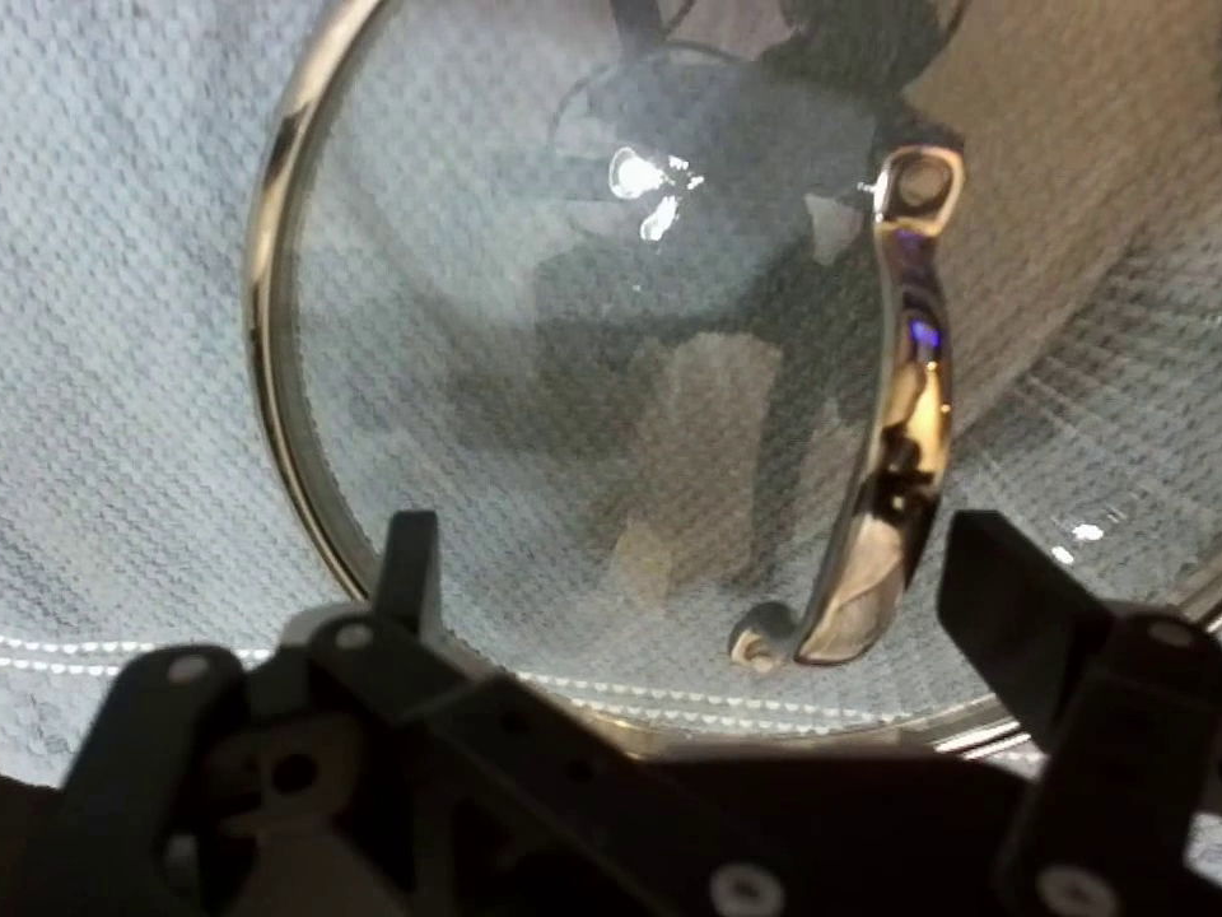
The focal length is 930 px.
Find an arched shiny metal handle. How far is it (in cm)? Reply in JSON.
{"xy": [886, 517], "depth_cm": 15.5}
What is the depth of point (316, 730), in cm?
11.3
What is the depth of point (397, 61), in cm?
18.8
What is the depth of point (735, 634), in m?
0.25
